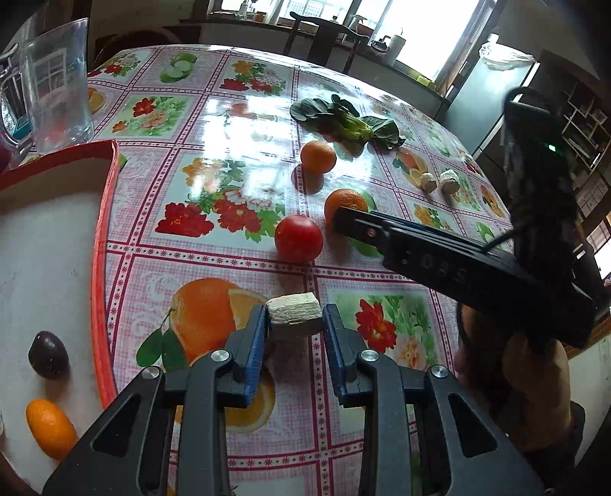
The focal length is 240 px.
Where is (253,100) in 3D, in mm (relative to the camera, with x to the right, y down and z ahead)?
(-54, -202, 268)

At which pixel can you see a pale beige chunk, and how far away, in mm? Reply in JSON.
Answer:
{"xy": [293, 312], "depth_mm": 114}

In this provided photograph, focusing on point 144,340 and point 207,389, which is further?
point 144,340

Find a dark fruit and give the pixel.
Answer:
(49,355)

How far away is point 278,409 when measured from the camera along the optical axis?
107 millimetres

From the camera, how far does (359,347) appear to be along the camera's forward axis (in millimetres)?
86

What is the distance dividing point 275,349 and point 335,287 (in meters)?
0.062

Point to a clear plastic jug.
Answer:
(57, 84)

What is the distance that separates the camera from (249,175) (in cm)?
19.8

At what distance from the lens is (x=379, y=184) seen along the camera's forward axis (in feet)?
0.835

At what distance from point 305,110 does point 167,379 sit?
1.084ft

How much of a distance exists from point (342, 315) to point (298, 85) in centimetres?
34.9

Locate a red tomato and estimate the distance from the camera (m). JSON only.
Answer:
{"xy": [299, 237], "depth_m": 0.145}

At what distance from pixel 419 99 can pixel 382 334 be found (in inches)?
70.69

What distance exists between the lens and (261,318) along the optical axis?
10.8 centimetres

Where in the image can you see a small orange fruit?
[50, 428]

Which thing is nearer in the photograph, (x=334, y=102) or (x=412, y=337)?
(x=412, y=337)

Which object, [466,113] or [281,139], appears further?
[466,113]

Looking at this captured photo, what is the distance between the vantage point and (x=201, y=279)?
136mm

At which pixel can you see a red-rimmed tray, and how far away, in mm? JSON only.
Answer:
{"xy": [100, 244], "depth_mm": 100}

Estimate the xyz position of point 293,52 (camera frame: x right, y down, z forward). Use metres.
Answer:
(-0.003, -1.125, 0.988)

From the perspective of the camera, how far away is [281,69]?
0.310 m

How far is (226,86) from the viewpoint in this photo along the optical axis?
26.5cm
